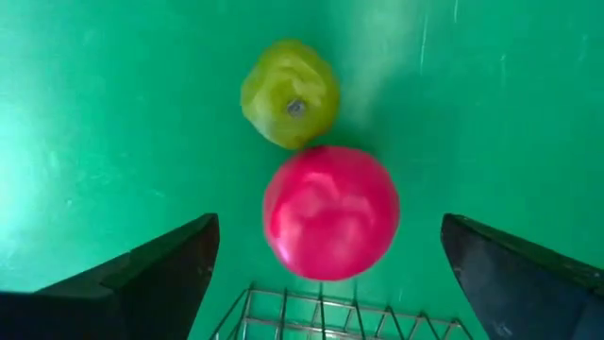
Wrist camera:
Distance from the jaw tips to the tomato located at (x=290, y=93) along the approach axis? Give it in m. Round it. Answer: ~0.03 meters.
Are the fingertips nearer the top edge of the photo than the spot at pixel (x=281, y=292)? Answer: Yes.
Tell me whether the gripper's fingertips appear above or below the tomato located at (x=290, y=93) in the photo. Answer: Below.
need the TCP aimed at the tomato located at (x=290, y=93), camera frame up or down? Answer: Up.
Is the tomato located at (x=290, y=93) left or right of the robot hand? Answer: Left.
